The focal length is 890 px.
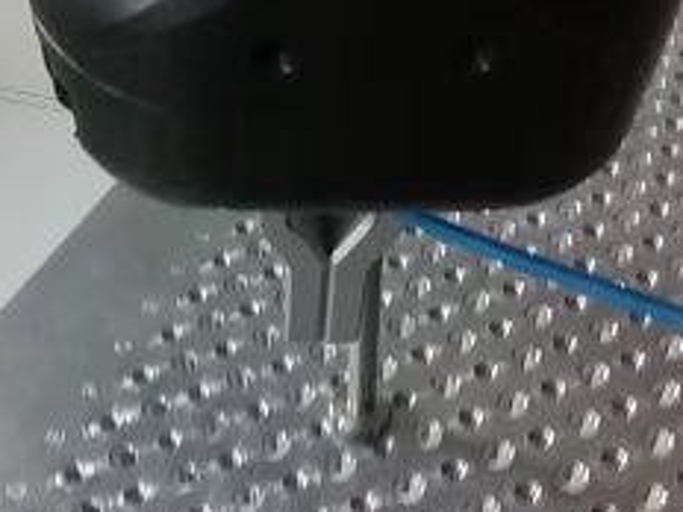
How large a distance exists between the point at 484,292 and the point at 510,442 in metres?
0.061

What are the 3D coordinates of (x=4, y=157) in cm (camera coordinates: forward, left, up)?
(154.6, 59.8, 17.6)

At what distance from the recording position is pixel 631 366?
0.292 meters

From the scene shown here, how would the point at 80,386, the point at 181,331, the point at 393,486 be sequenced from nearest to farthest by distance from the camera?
1. the point at 393,486
2. the point at 80,386
3. the point at 181,331

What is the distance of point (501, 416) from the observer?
27.2cm

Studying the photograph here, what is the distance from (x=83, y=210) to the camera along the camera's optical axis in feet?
4.713

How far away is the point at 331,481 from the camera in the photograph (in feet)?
0.830

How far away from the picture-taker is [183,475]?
0.832 feet

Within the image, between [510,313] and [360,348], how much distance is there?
0.257ft

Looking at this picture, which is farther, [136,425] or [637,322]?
[637,322]

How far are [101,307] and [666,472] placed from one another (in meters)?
0.184

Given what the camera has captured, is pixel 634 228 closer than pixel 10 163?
Yes

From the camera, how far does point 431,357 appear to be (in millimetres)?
289

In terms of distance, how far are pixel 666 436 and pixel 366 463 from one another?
0.285 ft

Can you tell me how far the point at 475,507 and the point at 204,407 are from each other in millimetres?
85

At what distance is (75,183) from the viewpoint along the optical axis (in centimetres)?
148.9

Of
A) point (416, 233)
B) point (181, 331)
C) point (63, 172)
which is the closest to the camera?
point (181, 331)

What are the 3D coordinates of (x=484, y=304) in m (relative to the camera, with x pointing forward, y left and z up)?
(0.307, -0.048, -0.016)

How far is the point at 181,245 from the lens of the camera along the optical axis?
330 millimetres

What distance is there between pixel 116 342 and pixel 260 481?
74 millimetres

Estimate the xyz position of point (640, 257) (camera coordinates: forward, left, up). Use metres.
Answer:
(0.326, -0.104, -0.001)

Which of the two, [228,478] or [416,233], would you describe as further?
[416,233]

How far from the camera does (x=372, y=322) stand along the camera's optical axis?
0.774 feet
